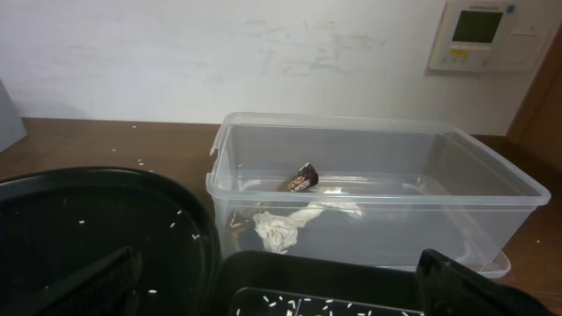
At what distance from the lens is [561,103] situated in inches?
21.43

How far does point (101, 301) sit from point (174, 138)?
1.683 ft

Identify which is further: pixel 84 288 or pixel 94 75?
pixel 94 75

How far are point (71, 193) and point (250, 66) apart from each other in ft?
1.206

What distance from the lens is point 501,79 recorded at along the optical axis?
598mm

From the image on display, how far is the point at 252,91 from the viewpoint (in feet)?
1.950

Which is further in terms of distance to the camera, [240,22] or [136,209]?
[240,22]

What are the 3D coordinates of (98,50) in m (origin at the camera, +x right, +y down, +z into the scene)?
(-0.347, -0.205, 0.538)

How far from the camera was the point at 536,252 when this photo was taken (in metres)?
0.352

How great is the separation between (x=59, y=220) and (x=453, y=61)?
699 mm

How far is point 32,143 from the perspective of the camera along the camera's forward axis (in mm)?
509

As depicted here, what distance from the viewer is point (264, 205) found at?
25.0 centimetres

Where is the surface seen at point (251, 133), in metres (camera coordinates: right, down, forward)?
(-0.042, -0.034, 0.405)

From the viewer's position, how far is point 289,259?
0.269m

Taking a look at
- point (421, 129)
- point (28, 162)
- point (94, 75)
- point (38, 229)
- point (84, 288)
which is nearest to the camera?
point (84, 288)

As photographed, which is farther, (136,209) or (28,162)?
(28,162)

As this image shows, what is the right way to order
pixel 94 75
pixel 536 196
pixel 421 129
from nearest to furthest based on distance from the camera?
pixel 536 196 → pixel 421 129 → pixel 94 75

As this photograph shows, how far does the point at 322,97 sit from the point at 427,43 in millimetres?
222

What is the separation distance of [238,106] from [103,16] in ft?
0.955

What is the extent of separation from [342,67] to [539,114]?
0.416 metres

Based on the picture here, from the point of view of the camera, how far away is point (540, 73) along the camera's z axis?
0.586 meters

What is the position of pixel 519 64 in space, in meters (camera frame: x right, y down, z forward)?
(0.478, -0.188, 0.577)

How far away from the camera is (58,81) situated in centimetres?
56.3
